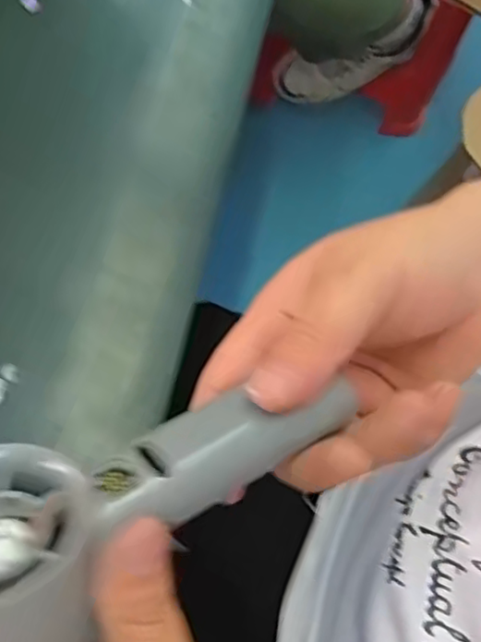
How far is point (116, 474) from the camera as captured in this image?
196 millimetres

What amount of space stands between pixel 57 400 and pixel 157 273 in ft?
0.263

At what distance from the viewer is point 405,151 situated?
1400 mm

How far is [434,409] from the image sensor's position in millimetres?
228

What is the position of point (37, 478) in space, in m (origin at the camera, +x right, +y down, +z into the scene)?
(-0.062, 0.048, 0.184)

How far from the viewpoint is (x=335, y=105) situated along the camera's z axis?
1299 mm

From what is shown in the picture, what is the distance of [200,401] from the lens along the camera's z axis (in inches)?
9.40

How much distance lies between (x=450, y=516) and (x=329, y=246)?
17.2 centimetres

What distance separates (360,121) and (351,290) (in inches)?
47.06

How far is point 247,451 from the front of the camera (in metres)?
0.207

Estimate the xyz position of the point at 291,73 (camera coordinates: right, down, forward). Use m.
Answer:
(0.081, -0.437, 1.183)

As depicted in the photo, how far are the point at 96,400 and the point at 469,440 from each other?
0.198 metres

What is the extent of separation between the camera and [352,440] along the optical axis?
8.79 inches

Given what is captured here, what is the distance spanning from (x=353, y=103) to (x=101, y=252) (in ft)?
3.652

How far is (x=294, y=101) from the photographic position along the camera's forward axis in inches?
48.56

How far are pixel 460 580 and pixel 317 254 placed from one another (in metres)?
0.181

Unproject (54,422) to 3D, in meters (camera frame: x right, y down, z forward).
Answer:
(-0.087, 0.048, 0.284)

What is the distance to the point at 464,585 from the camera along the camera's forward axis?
30.8 centimetres
